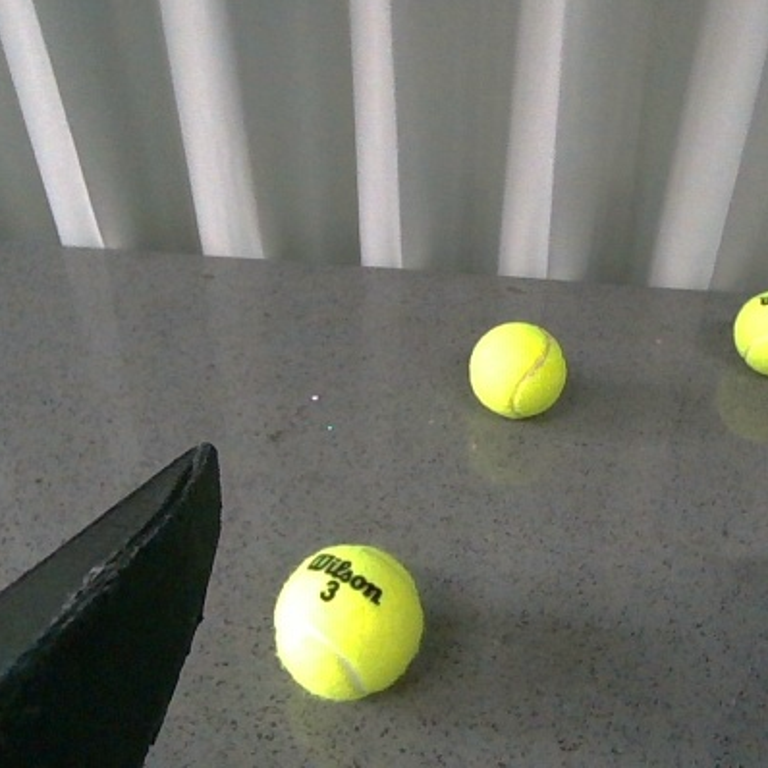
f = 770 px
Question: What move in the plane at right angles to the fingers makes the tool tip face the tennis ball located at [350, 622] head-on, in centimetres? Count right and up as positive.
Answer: -6, -21

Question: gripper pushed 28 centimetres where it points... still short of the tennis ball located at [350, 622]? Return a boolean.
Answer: False

